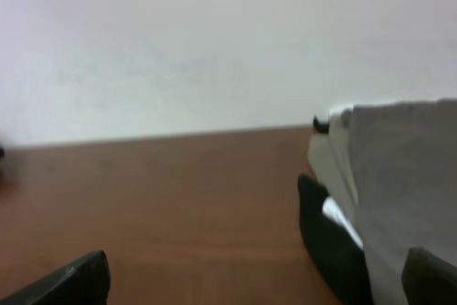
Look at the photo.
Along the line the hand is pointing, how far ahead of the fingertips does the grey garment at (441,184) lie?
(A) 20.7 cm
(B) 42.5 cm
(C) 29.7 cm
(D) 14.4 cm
A

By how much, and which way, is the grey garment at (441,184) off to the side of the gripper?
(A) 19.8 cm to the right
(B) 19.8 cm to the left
A

